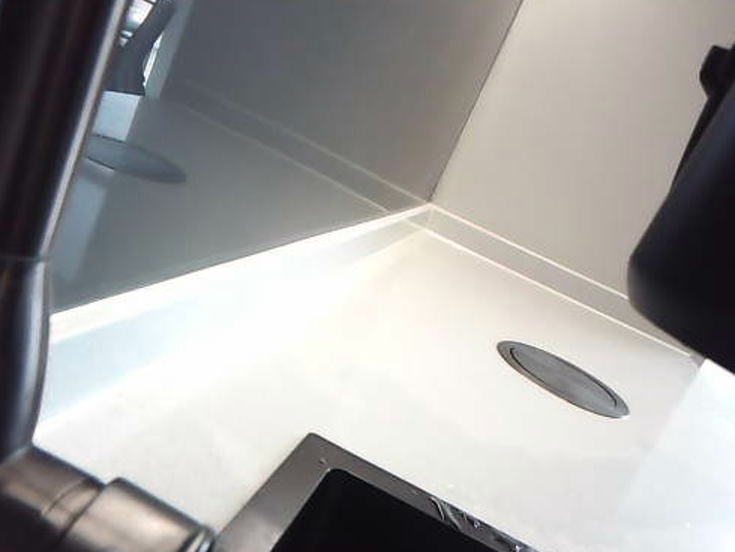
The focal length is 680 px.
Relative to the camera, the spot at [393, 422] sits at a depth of 49 cm.
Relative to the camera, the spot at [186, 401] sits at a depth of 41 cm.
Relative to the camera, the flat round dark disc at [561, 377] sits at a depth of 78 cm.
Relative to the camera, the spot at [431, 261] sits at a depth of 111 cm.
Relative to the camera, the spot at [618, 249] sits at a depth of 130 cm.
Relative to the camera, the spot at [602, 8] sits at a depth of 125 cm.
